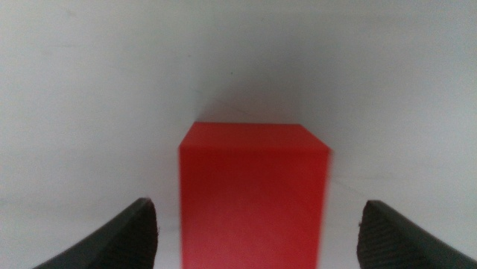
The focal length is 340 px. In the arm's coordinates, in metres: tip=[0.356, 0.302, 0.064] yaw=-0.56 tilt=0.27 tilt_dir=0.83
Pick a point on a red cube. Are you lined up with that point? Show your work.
Red cube: at (253, 190)
Going straight down, the gripper lands at: (254, 227)
Offset right in the image ≈ 0.000 m
Offset up in the image ≈ 0.015 m
Image right, in the arm's axes = (cos(yaw), sin(yaw)) = (cos(-0.56), sin(-0.56)) = (0.847, -0.531)
Image up, in the arm's axes = (-sin(yaw), cos(yaw)) = (0.531, 0.847)
Move = offset right × image right + offset up × image up = 0.000 × (0.847, -0.531) + 0.015 × (0.531, 0.847) = (0.008, 0.013) m
Target = tip + move = (0.356, 0.302) + (0.008, 0.013) = (0.364, 0.315) m
Distance to move = √(0.008² + 0.013²) = 0.015 m
Lined up (within 0.02 m)? 0.015 < 0.02, so yes
